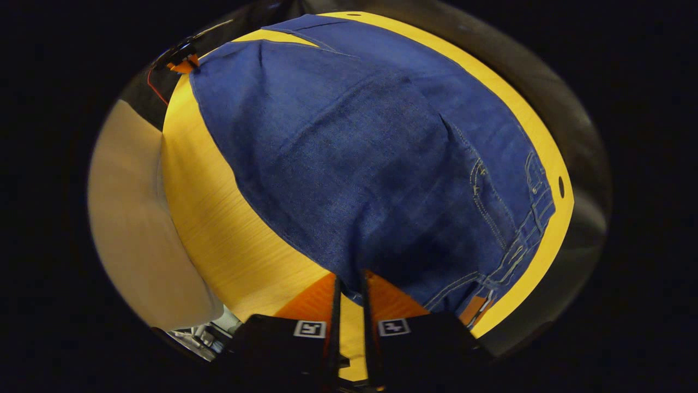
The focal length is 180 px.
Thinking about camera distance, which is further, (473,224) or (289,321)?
(473,224)

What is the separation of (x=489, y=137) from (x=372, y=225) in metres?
0.19

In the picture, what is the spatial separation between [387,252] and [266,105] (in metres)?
0.20

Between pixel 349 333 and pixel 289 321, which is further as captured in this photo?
pixel 349 333

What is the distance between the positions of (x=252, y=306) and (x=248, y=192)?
5.77 inches

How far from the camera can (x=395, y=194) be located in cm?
14.2

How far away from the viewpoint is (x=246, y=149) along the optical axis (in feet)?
0.45

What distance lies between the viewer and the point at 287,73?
0.14 meters

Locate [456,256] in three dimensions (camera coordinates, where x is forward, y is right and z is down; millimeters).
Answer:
(140, 103, 62)

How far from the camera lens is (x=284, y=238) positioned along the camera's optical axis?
140 millimetres

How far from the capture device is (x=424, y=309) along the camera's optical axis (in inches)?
2.90

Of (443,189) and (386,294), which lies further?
(443,189)

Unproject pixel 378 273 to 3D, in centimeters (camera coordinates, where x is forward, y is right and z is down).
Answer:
(13.8, 2.5, 7.1)

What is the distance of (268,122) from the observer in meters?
0.14

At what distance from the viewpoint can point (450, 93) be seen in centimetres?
14.6

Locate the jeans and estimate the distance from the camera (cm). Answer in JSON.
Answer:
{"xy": [354, 153], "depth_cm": 14.0}

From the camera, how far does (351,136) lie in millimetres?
139

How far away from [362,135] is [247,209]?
4.99 inches

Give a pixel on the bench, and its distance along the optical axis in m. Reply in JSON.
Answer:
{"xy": [218, 229], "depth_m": 0.139}
